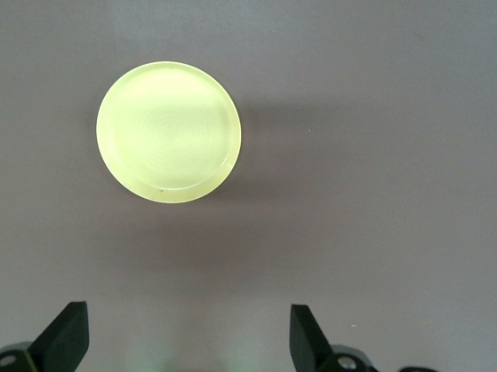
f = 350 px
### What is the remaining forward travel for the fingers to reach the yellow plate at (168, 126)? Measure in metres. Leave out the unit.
0.302

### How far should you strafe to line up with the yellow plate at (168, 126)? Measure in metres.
left by 0.047

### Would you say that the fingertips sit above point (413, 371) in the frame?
yes

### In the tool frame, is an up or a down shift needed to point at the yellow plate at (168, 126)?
up

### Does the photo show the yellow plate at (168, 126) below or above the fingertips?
above

